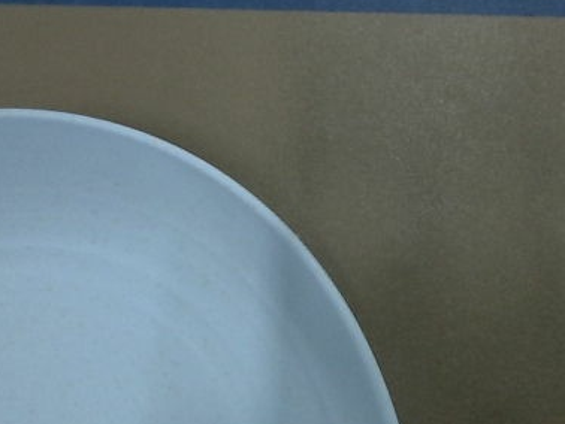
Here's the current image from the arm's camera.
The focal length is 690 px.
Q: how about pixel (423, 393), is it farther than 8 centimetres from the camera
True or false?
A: true
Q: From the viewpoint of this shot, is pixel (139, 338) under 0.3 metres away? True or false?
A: true
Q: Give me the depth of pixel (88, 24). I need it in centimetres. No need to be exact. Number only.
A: 24
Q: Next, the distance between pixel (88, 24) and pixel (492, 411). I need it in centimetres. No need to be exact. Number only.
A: 17
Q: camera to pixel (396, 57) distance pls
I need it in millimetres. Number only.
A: 214
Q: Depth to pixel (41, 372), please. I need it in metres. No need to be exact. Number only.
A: 0.20
